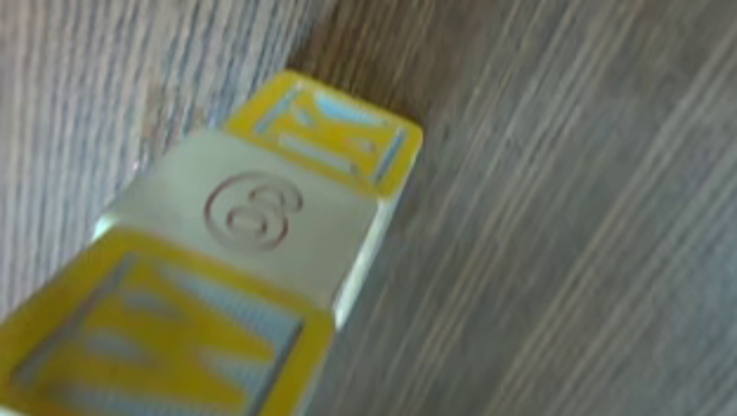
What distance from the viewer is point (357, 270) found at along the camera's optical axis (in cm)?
11.0

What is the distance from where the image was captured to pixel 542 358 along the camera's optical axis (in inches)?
6.67

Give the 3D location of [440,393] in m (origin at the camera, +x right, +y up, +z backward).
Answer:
(0.018, -0.045, -0.183)

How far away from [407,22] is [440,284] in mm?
58

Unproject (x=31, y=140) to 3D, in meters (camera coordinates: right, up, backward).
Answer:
(-0.070, 0.014, -0.177)

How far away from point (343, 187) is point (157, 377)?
48mm

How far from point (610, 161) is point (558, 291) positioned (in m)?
0.03

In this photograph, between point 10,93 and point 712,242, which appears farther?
point 10,93

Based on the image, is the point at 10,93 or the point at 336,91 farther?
the point at 10,93

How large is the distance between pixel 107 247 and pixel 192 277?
0.40 inches

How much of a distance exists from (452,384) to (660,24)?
96 mm

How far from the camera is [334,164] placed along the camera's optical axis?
0.416 feet

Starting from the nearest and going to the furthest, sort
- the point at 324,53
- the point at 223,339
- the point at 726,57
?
the point at 223,339
the point at 726,57
the point at 324,53

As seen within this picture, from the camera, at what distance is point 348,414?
195 mm

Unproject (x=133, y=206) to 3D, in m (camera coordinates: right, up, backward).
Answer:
(-0.029, 0.000, -0.102)

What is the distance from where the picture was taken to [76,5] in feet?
0.51

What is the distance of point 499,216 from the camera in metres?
0.15

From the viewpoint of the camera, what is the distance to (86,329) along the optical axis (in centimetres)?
8.4

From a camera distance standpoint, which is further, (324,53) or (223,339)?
(324,53)

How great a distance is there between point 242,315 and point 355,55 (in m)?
0.07

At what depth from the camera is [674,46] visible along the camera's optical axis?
0.417 ft

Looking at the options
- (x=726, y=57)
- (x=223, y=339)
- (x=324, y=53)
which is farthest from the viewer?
(x=324, y=53)

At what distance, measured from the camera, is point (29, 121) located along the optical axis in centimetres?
17.4
